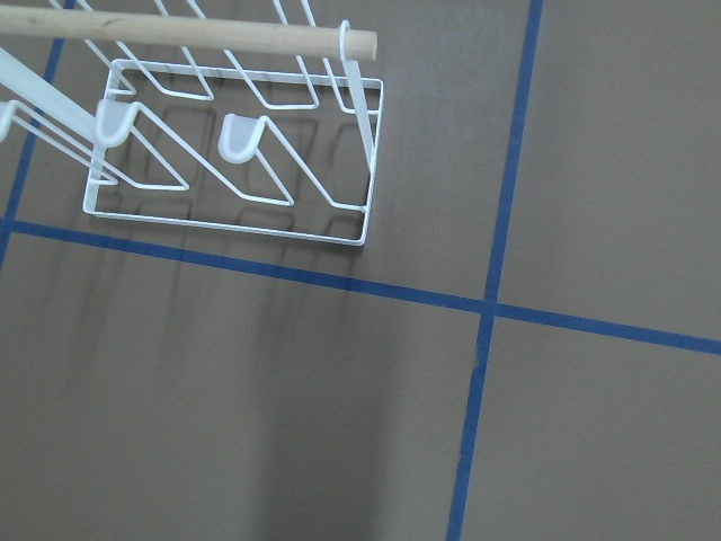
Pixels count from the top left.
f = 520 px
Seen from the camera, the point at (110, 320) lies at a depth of forty-one centimetres.
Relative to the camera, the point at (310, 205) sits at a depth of forty-one centimetres.
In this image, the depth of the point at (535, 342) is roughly thirty-eight centimetres.
